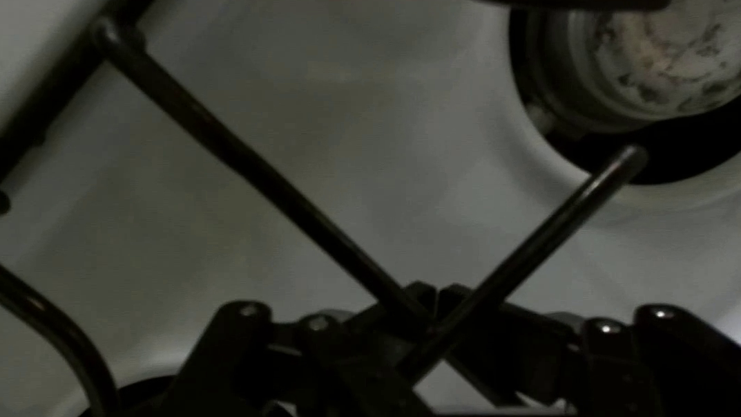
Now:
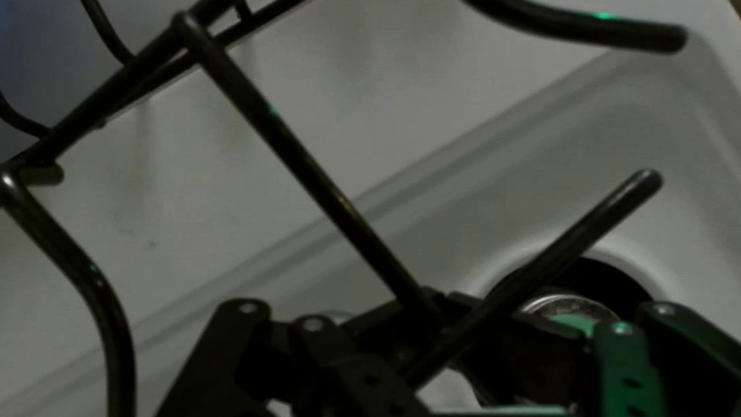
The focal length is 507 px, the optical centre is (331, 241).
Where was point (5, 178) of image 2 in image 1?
moved
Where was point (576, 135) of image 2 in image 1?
out of view
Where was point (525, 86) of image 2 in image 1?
out of view
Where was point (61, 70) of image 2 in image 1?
out of view
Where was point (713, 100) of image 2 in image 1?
out of view
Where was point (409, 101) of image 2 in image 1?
out of view
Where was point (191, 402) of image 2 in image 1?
on the gripper
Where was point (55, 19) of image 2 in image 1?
out of view
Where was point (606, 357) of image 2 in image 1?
on the gripper
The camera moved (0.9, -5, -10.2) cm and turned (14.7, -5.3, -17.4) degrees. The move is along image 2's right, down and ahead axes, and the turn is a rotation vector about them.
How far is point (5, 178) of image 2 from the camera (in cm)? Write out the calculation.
Match in image 1: it moved, so can't triangulate
Depth ≈ 12.5 cm
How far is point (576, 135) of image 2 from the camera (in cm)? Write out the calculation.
Match in image 1: out of view, so can't triangulate
Depth ≈ 25.0 cm
